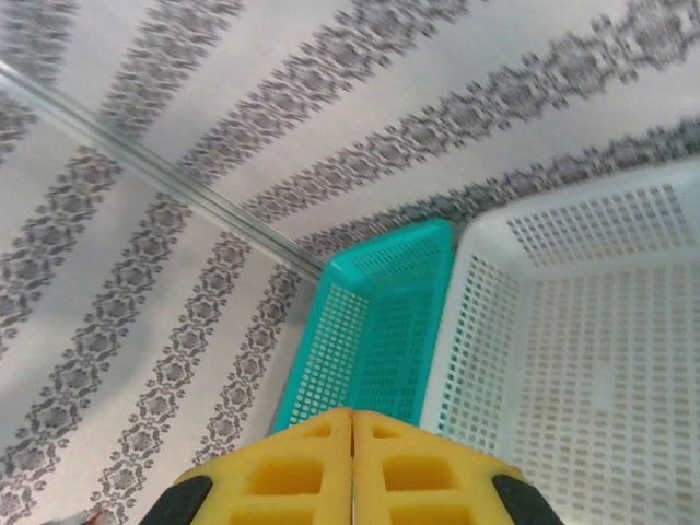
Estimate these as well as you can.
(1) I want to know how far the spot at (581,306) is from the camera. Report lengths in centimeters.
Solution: 47.7 cm
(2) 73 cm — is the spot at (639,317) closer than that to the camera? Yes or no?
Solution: Yes
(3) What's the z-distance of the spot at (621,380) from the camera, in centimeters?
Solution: 41.2 cm
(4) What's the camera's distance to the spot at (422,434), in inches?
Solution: 3.0 in
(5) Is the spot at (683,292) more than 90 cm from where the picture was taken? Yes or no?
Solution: No
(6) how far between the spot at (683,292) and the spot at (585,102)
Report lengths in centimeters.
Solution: 20.6 cm
